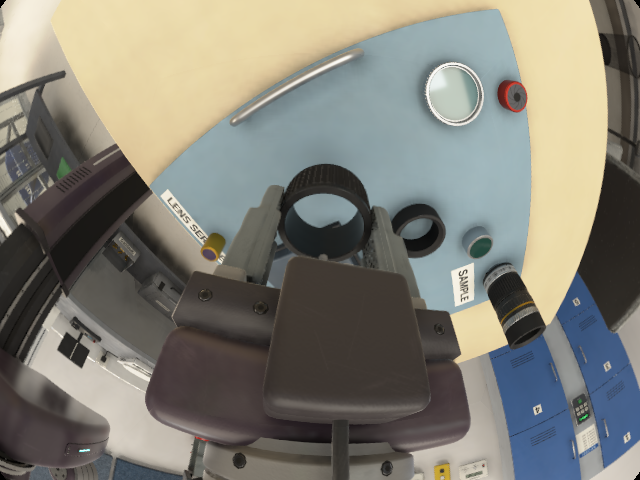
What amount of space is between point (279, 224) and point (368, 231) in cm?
5.4

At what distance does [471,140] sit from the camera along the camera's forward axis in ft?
0.605

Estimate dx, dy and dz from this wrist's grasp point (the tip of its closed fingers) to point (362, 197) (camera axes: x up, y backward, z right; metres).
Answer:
(0.006, 0.024, 0.021)

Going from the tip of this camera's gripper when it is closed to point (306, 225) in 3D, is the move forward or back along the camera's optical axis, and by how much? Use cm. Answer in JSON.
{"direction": "forward", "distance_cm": 2.1}

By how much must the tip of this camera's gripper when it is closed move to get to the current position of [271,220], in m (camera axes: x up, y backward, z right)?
(-0.008, 0.040, -0.028)

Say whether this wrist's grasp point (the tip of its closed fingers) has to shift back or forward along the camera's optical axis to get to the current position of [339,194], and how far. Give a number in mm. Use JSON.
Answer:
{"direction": "back", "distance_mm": 31}

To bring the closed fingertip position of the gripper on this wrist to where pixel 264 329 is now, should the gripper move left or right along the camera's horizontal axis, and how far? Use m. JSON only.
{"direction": "left", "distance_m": 0.019}

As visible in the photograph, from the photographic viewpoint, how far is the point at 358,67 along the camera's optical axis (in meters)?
0.156

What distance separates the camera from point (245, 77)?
17.3 centimetres

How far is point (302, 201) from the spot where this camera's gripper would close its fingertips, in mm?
89

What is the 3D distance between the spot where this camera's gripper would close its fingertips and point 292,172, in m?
0.085

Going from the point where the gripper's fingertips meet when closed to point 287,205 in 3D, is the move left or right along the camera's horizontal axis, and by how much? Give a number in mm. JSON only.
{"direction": "left", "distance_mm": 22}

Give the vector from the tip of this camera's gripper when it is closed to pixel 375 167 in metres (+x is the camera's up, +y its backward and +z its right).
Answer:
(0.050, -0.056, 0.049)

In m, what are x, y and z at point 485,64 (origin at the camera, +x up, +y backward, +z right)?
(0.157, -0.135, 0.148)

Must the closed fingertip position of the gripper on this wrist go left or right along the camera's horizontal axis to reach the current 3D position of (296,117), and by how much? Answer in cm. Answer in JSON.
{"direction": "left", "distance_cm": 2.4}

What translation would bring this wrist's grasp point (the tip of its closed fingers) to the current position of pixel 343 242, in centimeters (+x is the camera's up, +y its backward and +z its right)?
(-2.0, -0.7, 1.3)

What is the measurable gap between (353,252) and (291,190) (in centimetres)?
5.6

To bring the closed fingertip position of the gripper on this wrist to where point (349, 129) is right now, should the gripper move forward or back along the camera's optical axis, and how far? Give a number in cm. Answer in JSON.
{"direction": "forward", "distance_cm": 3.5}

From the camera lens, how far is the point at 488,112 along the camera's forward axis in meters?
0.164

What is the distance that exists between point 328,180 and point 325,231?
2.29 inches
